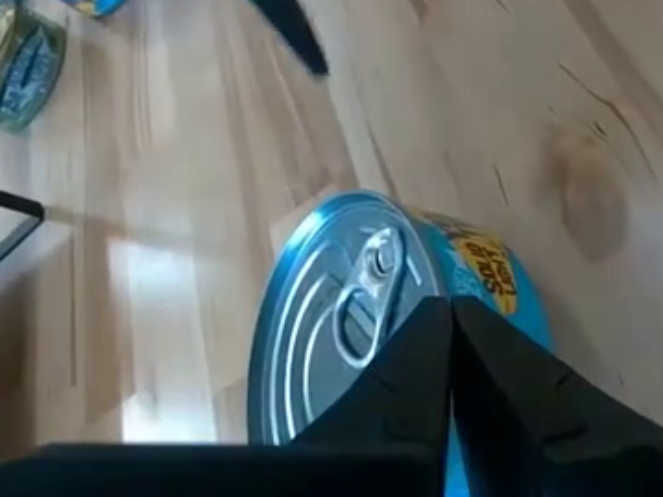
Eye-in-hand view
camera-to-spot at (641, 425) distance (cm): 6
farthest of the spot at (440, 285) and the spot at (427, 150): spot at (427, 150)
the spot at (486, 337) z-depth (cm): 9
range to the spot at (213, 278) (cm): 25
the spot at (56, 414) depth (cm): 30
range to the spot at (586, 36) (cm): 17
